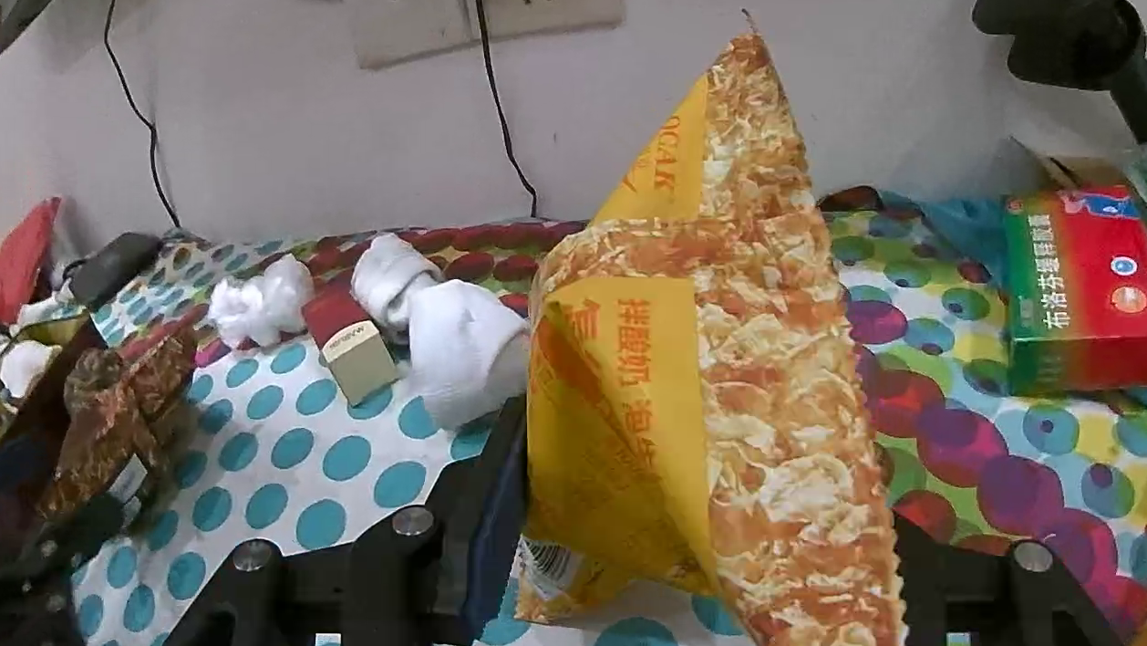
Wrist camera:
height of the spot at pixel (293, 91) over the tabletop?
about 113 mm

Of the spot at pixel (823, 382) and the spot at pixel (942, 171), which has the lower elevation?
the spot at pixel (942, 171)

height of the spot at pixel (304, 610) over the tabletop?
about 89 mm

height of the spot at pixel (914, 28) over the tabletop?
about 102 mm

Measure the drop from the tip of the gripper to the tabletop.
about 56 mm

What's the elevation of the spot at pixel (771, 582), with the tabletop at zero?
about 94 mm

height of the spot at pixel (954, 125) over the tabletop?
about 48 mm

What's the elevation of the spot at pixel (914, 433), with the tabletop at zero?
about 0 mm

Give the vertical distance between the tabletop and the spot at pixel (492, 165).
about 37 mm

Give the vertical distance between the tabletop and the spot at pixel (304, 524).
about 0 mm

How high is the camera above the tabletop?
about 158 mm

